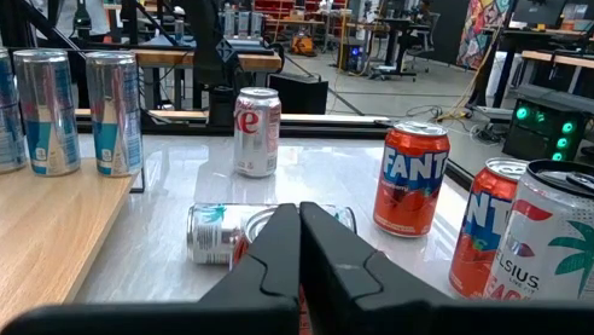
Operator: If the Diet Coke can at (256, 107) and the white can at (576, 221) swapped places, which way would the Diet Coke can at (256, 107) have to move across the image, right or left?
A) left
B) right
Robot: B)
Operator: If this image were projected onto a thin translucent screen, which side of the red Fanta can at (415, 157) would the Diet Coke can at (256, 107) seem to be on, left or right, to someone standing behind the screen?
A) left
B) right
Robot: B)
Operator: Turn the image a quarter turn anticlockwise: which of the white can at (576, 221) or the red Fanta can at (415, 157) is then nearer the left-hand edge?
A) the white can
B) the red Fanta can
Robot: B)
